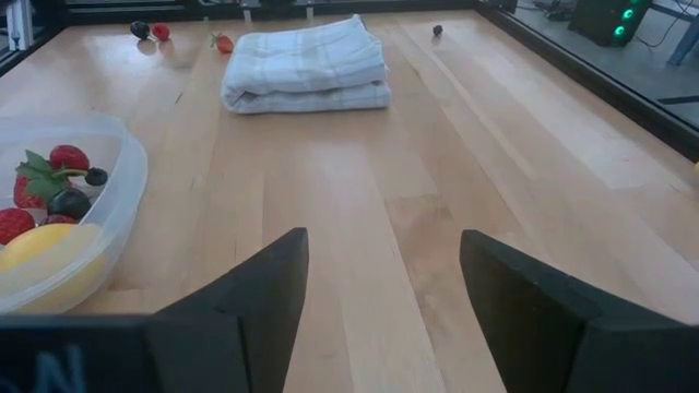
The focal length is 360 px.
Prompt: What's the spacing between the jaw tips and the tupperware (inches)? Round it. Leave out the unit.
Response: 7

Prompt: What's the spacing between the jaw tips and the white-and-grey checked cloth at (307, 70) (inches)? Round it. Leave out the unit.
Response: 11

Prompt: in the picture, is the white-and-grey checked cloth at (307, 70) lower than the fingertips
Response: no

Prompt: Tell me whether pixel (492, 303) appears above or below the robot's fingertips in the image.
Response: below

